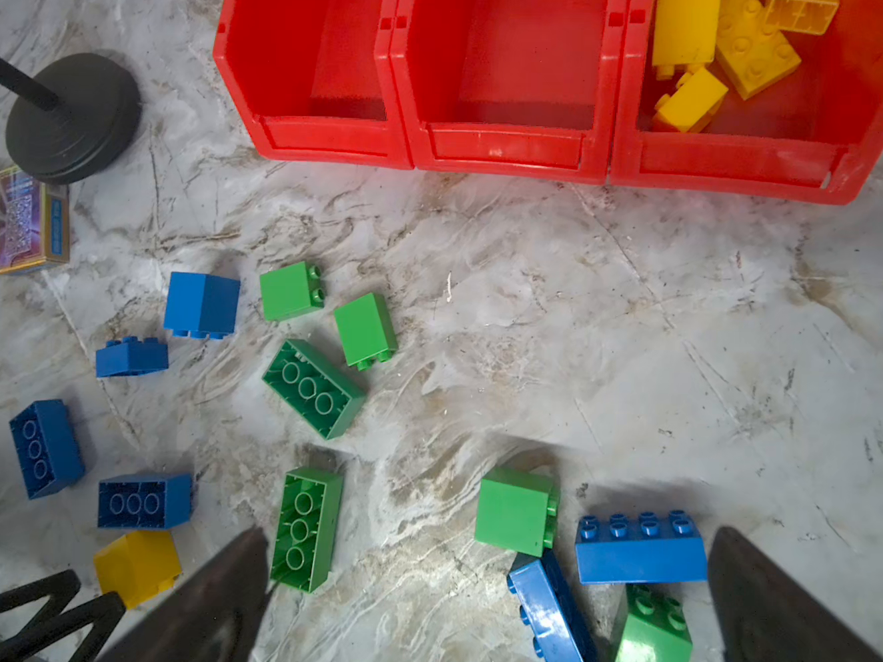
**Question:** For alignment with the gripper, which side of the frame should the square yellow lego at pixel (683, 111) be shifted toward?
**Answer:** Left.

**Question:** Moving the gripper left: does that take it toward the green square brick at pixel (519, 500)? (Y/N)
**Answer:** N.

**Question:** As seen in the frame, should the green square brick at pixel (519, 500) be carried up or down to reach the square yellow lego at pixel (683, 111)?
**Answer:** Up.

